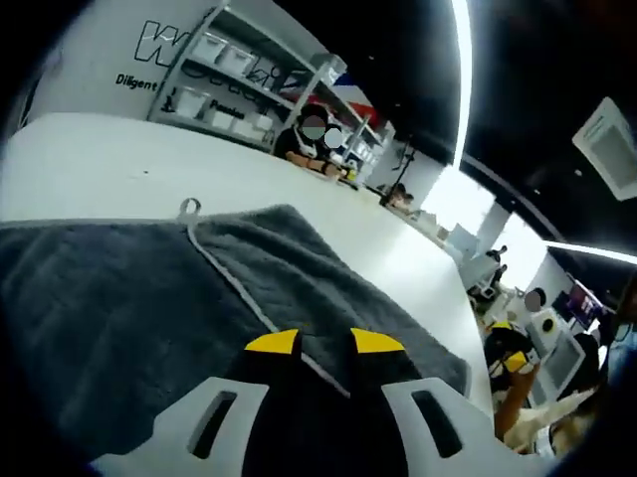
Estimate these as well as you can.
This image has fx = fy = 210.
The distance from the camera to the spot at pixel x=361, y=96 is 364.9 cm.
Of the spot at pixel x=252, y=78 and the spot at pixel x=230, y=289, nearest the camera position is the spot at pixel x=230, y=289.
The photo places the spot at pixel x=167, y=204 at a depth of 20.5 cm.
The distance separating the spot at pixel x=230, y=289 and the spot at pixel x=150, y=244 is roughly 8.1 cm.
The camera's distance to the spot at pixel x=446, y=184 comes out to 495.5 cm.
